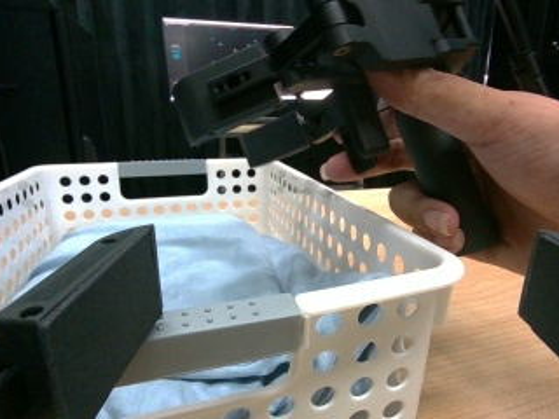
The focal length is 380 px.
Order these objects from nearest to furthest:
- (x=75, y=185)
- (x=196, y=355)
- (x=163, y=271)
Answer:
(x=196, y=355) → (x=163, y=271) → (x=75, y=185)

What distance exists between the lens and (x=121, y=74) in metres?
1.97

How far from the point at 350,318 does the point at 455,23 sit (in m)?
0.12

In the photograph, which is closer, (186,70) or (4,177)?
(4,177)

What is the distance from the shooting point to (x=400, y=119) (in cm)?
18.2

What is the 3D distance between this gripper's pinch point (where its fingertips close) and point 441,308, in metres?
0.06

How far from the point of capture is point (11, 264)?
0.26m

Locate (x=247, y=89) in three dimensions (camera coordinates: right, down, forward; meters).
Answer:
(-0.011, -0.043, 0.136)

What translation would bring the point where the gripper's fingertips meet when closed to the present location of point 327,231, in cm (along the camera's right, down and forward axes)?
(1.5, 0.6, 13.0)

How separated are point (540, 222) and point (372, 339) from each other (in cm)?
10.0

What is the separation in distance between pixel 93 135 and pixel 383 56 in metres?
1.80

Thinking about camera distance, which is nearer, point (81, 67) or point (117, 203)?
point (117, 203)

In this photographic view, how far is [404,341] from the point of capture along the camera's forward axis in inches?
5.40

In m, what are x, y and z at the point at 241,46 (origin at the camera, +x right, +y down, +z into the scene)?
(-0.168, -0.746, 1.741)

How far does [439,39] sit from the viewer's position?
5.55 inches

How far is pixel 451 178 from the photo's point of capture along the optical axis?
0.18m

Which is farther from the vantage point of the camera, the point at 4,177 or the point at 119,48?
the point at 119,48

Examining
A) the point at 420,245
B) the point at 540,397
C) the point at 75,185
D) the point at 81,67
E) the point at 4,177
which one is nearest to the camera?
the point at 420,245

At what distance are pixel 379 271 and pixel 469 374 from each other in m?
0.08

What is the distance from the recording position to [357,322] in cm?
12.0

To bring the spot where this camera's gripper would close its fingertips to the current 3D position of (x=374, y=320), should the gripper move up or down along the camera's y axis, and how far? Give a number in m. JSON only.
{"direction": "down", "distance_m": 0.029}

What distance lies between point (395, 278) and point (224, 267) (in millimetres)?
134

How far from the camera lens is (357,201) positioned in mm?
560

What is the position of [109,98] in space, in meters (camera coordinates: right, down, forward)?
(-0.868, -0.568, 1.987)

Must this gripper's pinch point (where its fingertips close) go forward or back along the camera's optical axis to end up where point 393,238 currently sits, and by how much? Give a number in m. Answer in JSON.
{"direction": "forward", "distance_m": 0.054}

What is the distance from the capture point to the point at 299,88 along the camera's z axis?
13.8 cm

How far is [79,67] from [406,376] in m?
1.74
